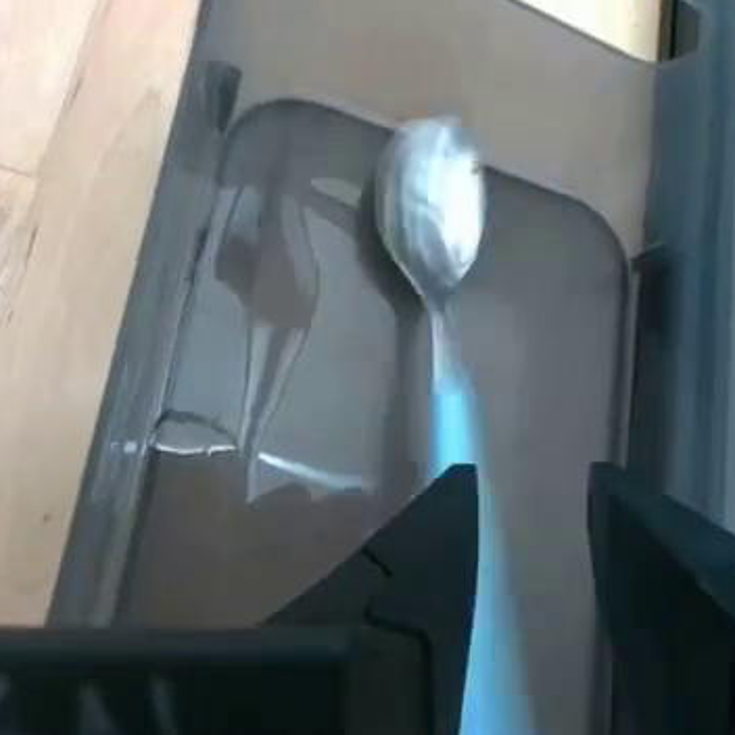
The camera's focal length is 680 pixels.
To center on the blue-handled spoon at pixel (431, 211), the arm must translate left.
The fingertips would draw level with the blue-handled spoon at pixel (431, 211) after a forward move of 7.4 cm.
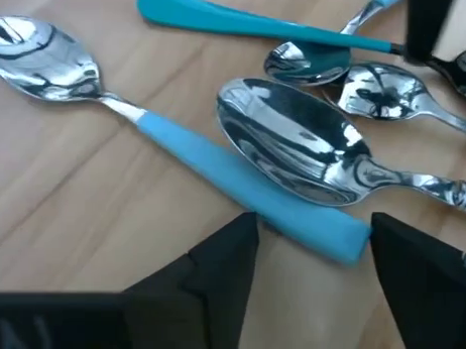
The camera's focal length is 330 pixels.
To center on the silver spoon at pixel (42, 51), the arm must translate left.
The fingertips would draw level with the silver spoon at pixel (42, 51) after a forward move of 3.7 cm.
